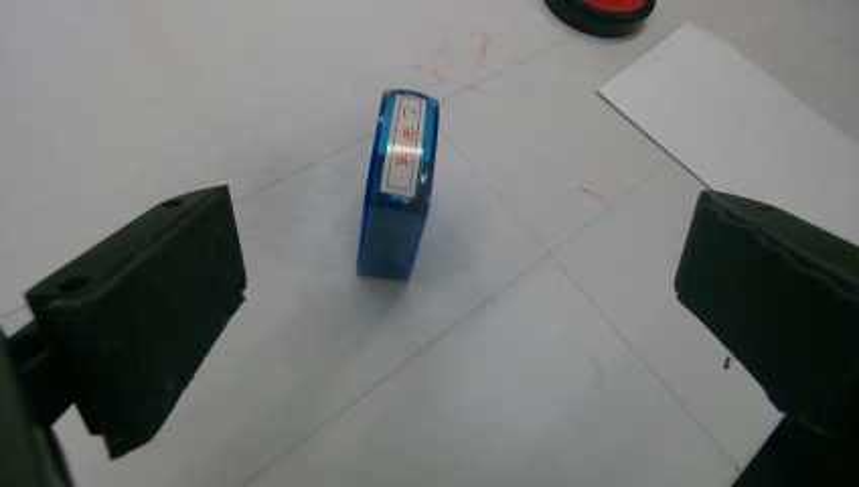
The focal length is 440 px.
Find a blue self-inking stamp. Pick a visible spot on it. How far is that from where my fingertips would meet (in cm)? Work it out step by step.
Where the fingertips would meet: at (448, 224), depth ~ 10.8 cm
Blue self-inking stamp: at (406, 130), depth ~ 13.3 cm
Forward = object depth - fingertip depth = 13.3 - 10.8 = 2.5 cm
Right of the fingertips ~ -1.2 cm
Down from the fingertips ~ -2.9 cm
Distance = sqrt(forward**2 + right**2 + down**2) = sqrt(2.5**2 + (-1.2)**2 + (-2.9)**2) = 4.0 cm
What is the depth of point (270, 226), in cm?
17.5
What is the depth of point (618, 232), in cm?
20.0
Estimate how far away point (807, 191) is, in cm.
23.0
